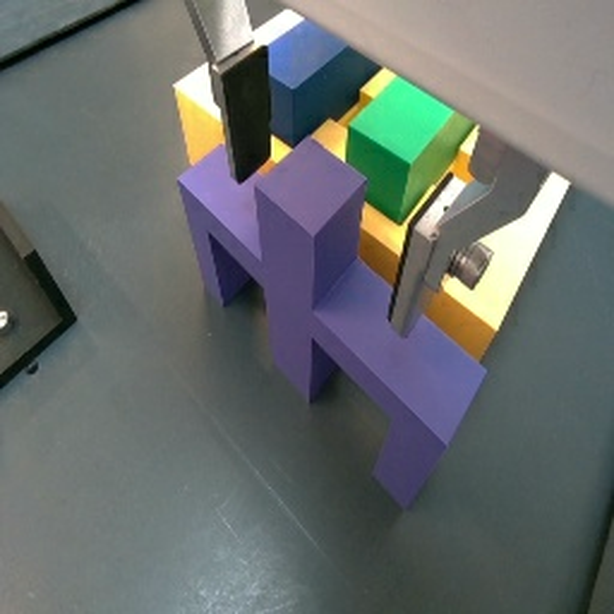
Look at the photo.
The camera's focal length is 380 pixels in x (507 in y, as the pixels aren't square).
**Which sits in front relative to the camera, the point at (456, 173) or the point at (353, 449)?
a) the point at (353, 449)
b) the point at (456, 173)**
a

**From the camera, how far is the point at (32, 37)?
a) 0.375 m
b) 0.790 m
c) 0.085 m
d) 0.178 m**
a

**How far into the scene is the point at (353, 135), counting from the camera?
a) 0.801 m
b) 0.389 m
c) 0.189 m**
c

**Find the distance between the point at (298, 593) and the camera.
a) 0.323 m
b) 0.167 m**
b

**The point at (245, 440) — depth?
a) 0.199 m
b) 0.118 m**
a

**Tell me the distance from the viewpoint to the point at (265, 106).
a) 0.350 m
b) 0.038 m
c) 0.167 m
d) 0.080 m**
c

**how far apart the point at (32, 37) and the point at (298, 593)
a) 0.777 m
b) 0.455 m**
b

